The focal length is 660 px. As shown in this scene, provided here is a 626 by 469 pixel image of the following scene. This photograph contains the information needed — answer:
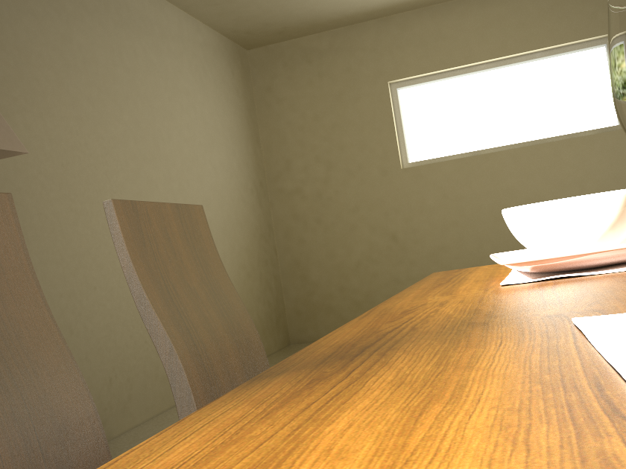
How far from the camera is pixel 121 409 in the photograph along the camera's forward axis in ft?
12.8

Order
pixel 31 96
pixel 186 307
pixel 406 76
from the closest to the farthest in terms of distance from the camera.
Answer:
pixel 186 307 → pixel 31 96 → pixel 406 76

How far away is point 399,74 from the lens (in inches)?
245

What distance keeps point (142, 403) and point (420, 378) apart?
13.0 feet

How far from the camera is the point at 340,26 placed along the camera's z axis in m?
6.34

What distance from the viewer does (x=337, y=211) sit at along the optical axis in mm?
6426

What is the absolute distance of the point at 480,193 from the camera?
6007mm

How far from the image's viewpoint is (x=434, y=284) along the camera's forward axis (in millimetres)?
1196

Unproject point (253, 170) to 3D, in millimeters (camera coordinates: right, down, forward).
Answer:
(-568, -621, 6371)

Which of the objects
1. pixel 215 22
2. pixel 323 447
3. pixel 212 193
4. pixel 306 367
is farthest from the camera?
pixel 215 22

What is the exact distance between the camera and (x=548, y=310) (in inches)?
25.2

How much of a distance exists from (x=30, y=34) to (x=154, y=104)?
122 centimetres

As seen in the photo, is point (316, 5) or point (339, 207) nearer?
point (316, 5)

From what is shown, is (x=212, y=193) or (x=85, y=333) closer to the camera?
(x=85, y=333)

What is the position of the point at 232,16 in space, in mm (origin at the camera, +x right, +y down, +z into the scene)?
(-690, -1888, 5695)

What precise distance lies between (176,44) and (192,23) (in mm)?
440

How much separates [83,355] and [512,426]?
144 inches

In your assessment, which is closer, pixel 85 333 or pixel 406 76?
pixel 85 333

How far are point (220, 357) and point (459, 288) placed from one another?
0.46 metres

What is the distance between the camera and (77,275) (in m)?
3.71

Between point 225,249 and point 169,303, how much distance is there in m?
4.41

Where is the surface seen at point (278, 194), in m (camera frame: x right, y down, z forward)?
(-0.34, -0.40, 6.61)

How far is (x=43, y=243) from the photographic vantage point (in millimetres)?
3498
